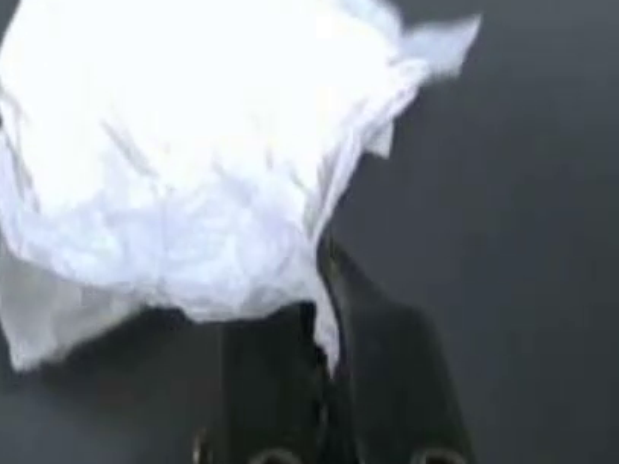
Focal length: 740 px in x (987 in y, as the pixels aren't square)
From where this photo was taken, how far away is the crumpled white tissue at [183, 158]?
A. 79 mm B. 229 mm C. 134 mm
C. 134 mm

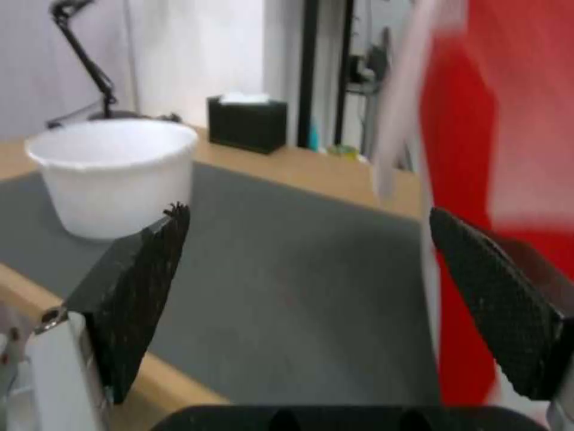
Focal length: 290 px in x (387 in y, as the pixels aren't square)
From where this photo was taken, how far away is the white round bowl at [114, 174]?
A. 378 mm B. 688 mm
A. 378 mm

